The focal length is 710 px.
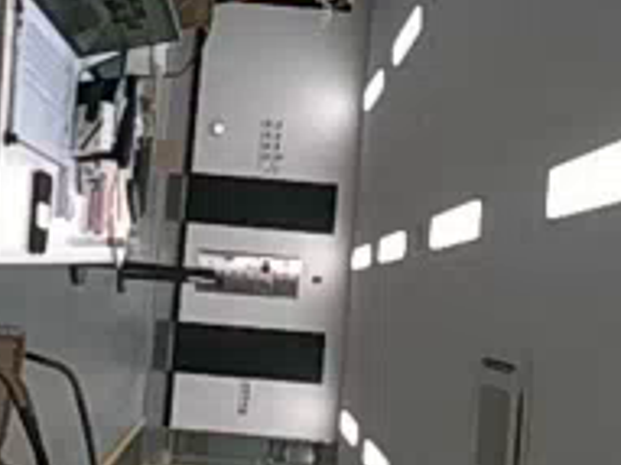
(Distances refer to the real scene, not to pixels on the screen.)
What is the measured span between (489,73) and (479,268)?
1410 mm

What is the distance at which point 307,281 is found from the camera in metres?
9.53

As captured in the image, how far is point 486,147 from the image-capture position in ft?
16.84

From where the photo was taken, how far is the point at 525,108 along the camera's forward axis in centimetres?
447.1

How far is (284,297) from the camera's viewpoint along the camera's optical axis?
9498 mm

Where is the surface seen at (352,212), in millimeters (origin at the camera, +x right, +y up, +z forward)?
(536, 251, 9553)

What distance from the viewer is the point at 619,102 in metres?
3.33

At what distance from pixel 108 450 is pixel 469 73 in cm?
469.7

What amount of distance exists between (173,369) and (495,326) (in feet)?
19.44

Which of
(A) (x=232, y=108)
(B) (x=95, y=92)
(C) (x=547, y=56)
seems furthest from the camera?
(A) (x=232, y=108)

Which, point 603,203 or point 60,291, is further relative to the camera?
point 60,291

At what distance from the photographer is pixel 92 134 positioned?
147.7 cm

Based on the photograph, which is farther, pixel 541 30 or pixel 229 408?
pixel 229 408

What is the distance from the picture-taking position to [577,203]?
140.38 inches

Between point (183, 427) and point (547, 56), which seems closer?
point (547, 56)

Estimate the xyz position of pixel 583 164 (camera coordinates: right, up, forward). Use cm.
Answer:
(130.8, 32.6, 353.1)

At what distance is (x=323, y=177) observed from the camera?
947.8 cm

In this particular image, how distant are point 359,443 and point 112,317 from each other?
3.74 m

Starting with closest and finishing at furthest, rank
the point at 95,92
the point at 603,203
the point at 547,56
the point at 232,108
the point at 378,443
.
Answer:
the point at 95,92
the point at 603,203
the point at 547,56
the point at 378,443
the point at 232,108

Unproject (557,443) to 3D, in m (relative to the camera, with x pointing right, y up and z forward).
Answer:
(1.215, -1.053, 3.543)

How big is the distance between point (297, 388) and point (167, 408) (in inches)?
71.30

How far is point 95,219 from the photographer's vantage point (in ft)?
5.66

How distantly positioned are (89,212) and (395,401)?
571.4 centimetres
